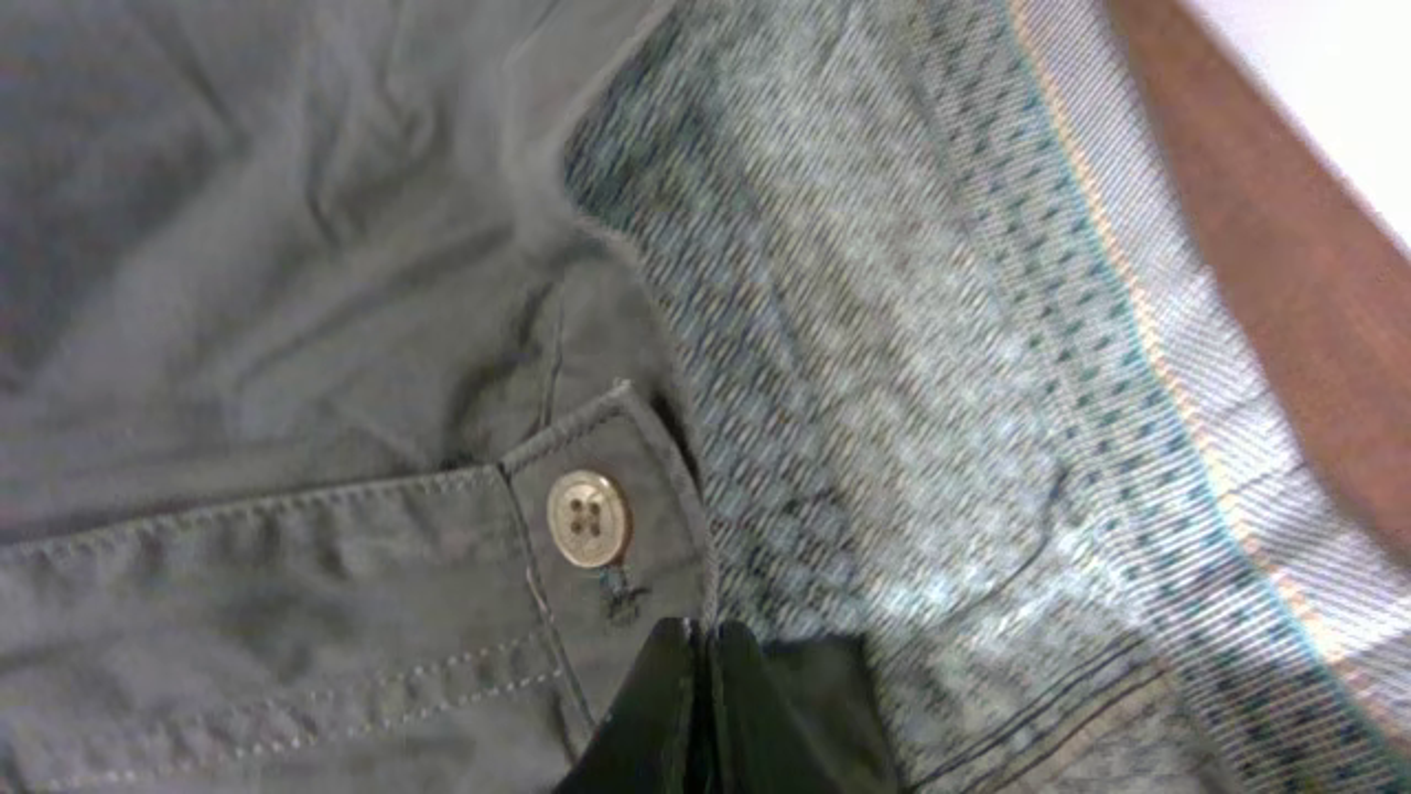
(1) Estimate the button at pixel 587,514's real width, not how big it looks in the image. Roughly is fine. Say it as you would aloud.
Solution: Fifteen millimetres.
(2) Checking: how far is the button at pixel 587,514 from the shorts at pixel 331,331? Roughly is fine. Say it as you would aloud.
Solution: Sixty-two millimetres.
